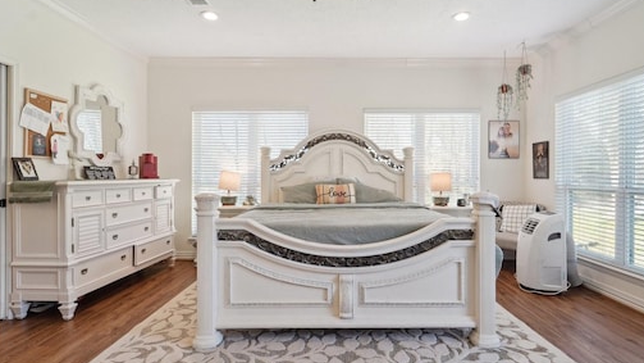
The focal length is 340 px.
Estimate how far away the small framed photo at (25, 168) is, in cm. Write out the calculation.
Endpoints: (11, 158), (38, 179)
Actual size ≈ 29.3 cm
Size in the image = √((38 − 11)² + (179 − 158)²) = 34 px
Depth = focal length × actual size / size in the image = 340 × 29.3 / 34 = 293.0 cm
